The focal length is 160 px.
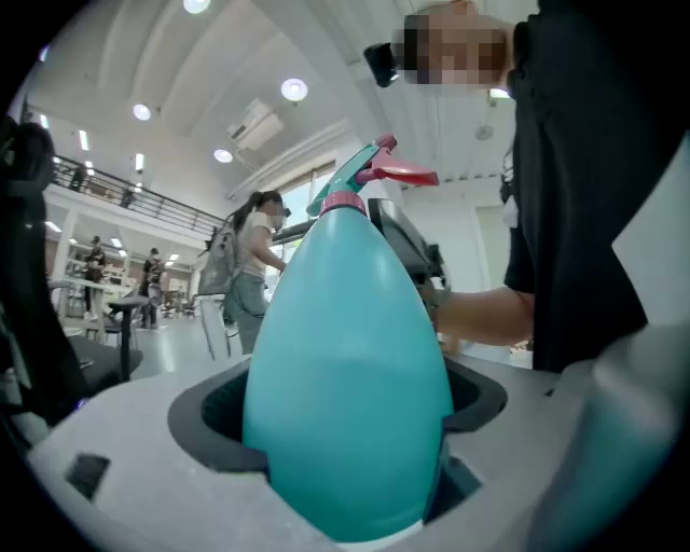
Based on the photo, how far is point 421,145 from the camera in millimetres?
1461

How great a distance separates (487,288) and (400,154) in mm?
2056

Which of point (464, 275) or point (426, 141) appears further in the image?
point (464, 275)

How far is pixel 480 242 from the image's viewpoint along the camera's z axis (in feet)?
6.195

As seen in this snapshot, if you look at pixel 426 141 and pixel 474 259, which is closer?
pixel 426 141

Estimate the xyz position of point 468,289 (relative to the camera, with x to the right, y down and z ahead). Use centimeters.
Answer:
(164.8, 19.8, 188.0)

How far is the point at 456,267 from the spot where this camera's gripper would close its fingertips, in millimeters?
2427

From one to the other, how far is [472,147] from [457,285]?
68.30 inches

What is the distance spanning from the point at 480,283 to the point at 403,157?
1903 mm

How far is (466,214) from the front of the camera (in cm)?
200.7

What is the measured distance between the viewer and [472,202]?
1969mm

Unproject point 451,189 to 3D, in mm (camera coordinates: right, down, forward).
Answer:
(1613, -1310, 2065)

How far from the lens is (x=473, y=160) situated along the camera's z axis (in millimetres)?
1449

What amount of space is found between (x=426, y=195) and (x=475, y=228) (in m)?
0.918

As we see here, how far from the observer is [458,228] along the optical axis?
204.2 cm

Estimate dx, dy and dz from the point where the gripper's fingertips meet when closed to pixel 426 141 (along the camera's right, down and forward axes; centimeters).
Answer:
(89.0, -153.5, 129.0)

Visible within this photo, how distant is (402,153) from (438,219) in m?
1.096

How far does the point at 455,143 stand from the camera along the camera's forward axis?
4.311 feet

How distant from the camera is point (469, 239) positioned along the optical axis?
1958 millimetres

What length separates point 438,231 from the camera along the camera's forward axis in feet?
7.143

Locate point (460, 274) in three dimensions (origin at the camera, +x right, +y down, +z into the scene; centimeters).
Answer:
(157.4, -0.6, 195.4)

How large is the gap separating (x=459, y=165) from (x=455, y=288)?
5.349 feet
